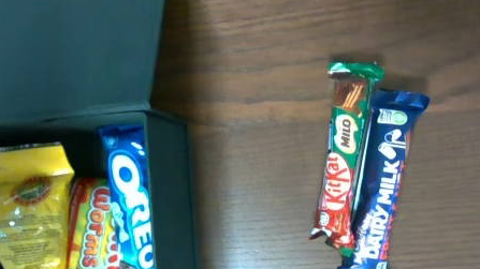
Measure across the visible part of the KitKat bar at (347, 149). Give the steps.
Real size ≈ 13.5 cm
Edges: (336, 246), (357, 63)
Size in the image = sqrt((357 - 336)^2 + (246 - 63)^2) = 184 px
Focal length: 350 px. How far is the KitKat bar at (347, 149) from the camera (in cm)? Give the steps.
Distance = focal length * real size / size in the image = 350 * 13.5 / 184 = 25.7 cm
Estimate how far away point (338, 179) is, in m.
0.248
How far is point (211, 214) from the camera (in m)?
0.297
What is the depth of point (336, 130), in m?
0.249
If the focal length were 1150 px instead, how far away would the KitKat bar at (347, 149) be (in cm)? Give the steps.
Distance = focal length * real size / size in the image = 1150 * 13.5 / 184 = 84.4 cm
